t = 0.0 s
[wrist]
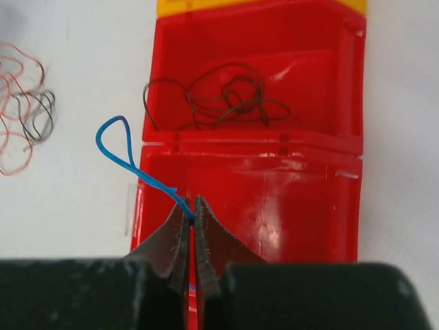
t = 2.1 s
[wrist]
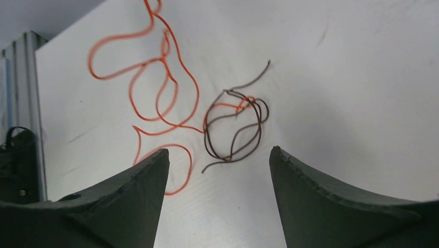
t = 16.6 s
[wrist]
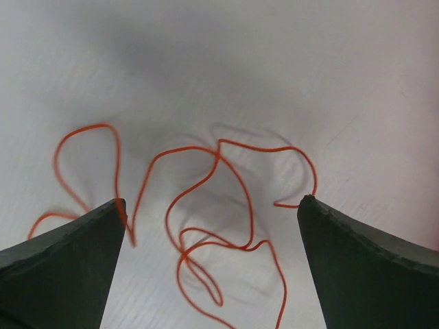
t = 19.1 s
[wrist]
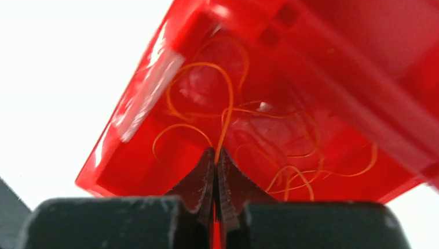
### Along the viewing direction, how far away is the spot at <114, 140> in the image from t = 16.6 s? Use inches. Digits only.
6.9

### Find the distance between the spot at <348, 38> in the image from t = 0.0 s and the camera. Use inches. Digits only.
10.4

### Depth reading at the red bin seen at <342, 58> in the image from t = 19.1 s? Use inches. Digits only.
3.6

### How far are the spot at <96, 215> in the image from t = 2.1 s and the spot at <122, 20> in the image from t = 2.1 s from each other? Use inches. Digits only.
14.0

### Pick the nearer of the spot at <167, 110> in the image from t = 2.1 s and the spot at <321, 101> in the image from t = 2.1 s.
spot at <321, 101> in the image from t = 2.1 s

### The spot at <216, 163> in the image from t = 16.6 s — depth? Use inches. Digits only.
7.2

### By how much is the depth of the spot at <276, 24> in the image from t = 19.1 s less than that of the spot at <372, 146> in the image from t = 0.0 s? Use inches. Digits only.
7.6

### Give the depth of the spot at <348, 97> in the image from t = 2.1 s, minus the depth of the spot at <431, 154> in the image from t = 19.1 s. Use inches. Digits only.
4.2

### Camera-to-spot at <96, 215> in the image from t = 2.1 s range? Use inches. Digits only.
2.5

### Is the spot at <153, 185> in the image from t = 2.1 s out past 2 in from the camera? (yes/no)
Yes.

